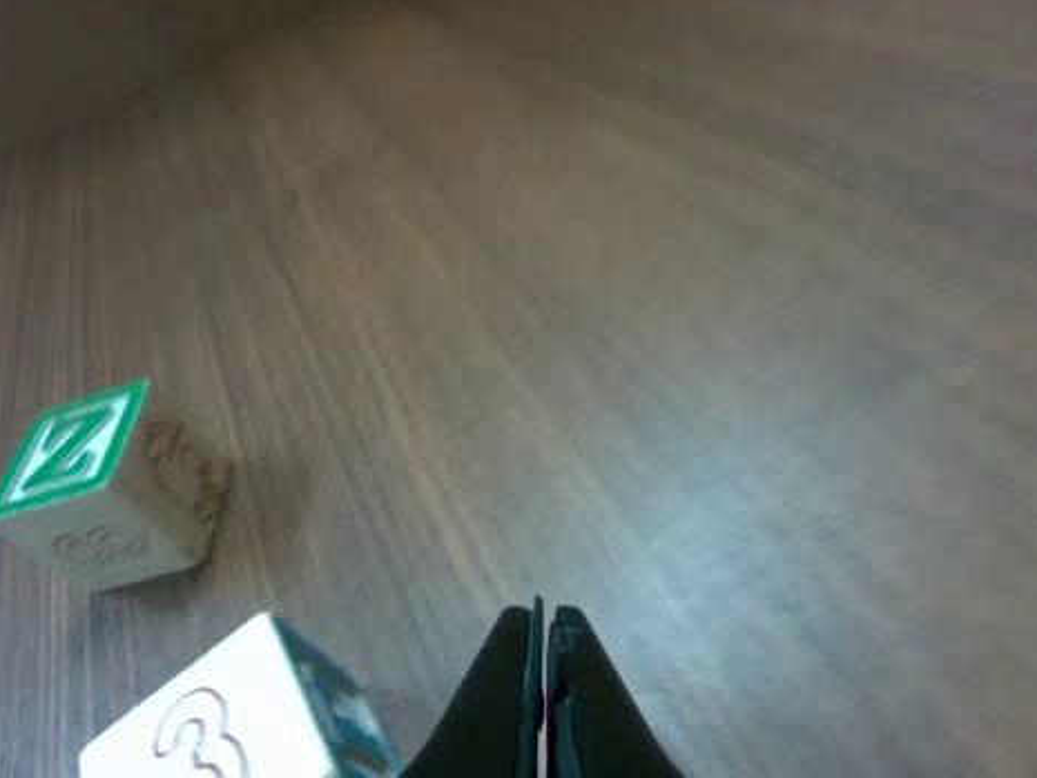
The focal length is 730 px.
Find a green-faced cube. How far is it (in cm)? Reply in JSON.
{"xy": [108, 502], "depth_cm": 13.8}
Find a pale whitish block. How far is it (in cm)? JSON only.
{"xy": [262, 714], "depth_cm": 9.2}
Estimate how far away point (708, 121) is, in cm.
21.5
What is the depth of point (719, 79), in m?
0.231
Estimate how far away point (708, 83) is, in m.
0.231
